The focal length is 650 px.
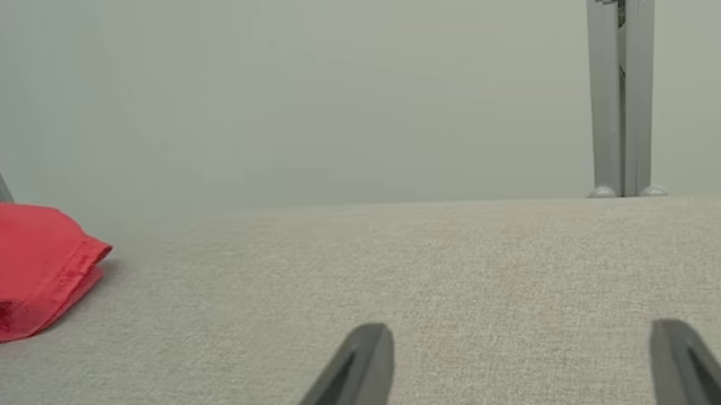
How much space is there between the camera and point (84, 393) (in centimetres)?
37.1

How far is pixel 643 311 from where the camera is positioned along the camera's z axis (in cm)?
31.8

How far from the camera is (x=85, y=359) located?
40.2 centimetres

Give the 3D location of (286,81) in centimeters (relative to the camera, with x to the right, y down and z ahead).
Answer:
(-9.4, -16.0, 95.2)

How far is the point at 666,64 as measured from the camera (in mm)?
738

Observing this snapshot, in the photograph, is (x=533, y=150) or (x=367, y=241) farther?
(x=533, y=150)

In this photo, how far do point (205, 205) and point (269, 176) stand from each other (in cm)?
12.8

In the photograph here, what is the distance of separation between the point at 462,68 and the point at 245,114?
0.329m

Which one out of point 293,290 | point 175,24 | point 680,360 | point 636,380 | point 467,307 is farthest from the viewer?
point 175,24

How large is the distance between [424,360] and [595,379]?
0.087 metres

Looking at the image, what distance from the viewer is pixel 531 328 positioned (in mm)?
327

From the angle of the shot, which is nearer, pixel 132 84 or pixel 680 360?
pixel 680 360

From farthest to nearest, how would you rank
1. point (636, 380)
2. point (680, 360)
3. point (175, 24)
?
point (175, 24) → point (636, 380) → point (680, 360)

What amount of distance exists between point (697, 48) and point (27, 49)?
0.950m

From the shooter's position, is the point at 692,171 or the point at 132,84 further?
the point at 132,84

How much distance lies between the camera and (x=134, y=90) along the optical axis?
106.0 cm

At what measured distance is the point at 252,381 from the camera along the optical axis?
0.342 meters

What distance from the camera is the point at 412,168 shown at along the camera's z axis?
3.037ft

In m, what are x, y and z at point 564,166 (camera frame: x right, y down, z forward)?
(0.265, -0.049, 0.834)

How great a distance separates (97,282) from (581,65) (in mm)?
573

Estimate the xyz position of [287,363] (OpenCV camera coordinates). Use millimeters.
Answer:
(-38, 85, 350)

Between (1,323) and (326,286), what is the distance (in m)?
0.201

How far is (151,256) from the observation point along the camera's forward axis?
1.750 feet
